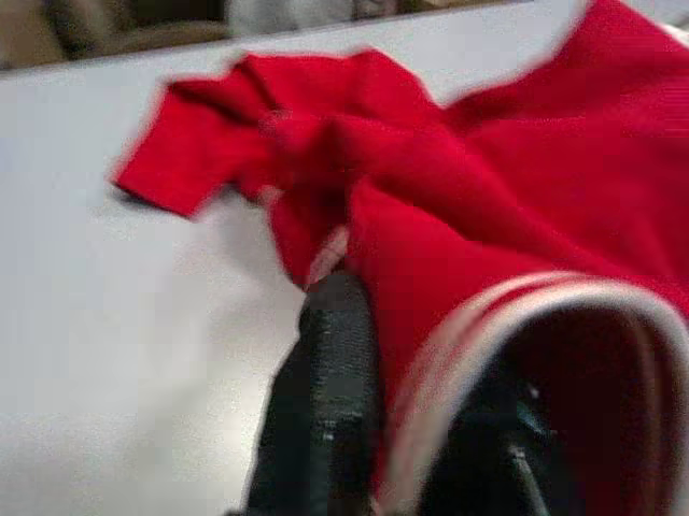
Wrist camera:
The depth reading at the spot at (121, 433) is 0.17 m.
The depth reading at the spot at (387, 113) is 0.29 m.
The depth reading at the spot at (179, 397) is 0.18 m.
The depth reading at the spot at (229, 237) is 0.25 m.
